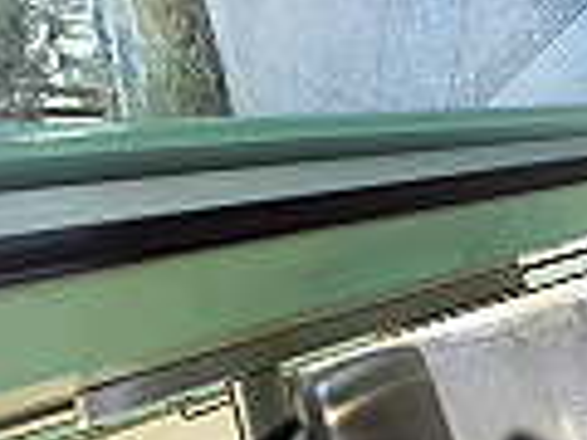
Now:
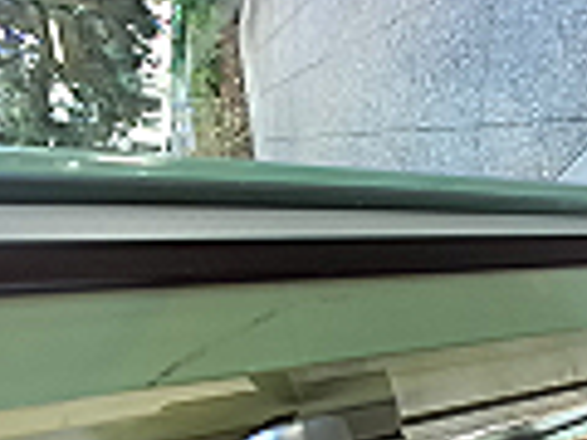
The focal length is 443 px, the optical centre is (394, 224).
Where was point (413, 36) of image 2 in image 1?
out of view
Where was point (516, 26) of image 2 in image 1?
out of view
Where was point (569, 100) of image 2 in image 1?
out of view
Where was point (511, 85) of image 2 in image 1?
out of view
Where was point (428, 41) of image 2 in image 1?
out of view
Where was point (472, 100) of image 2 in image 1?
out of view
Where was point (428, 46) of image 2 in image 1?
out of view
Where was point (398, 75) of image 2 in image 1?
out of view
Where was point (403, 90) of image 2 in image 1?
out of view
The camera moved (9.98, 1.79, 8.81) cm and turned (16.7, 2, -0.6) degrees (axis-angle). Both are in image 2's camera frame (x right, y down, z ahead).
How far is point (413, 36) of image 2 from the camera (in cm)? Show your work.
In image 1: out of view, so can't triangulate
Depth: about 174.9 cm
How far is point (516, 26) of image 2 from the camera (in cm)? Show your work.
In image 1: out of view, so can't triangulate
Depth: about 132.3 cm
